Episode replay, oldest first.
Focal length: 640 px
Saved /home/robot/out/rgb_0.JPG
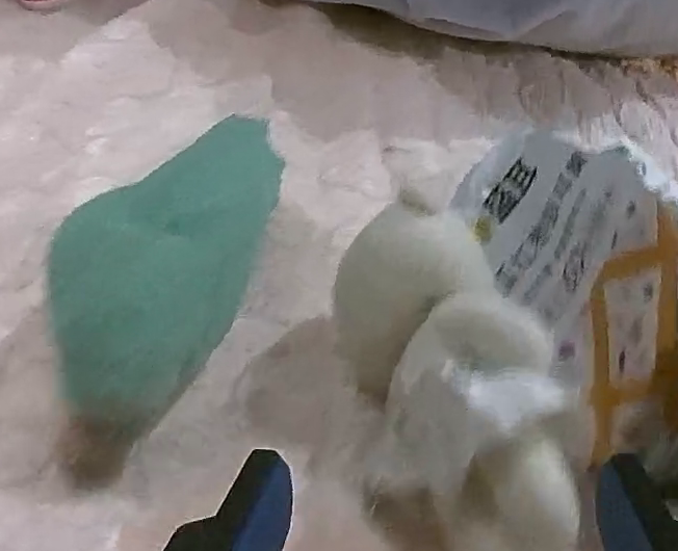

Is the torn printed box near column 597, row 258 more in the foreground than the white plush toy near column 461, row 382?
no
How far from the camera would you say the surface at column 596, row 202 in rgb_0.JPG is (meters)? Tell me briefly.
Depth: 0.197 m.
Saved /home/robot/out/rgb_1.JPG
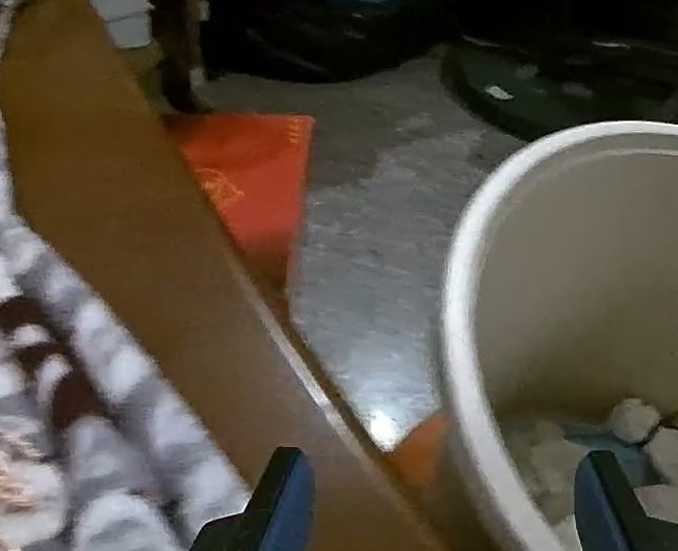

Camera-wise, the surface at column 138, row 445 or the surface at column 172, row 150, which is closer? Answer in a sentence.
The surface at column 138, row 445 is closest.
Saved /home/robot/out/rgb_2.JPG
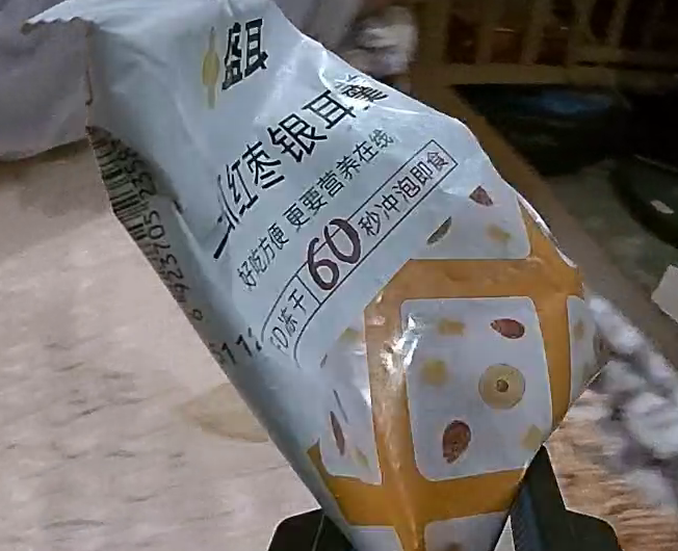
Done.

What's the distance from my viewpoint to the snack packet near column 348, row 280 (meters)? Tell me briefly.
0.105 m, roughly.
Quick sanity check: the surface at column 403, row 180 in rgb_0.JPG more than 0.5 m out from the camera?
no
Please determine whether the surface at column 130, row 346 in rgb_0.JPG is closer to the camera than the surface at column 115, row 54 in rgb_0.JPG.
yes
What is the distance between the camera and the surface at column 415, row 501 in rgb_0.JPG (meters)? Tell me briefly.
Estimated at 0.179 m.
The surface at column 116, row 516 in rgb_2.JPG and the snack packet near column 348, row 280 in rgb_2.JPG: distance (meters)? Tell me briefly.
~0.166 m
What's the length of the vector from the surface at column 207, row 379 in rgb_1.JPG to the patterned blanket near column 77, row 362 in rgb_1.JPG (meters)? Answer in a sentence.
I'd say 0.039 m.
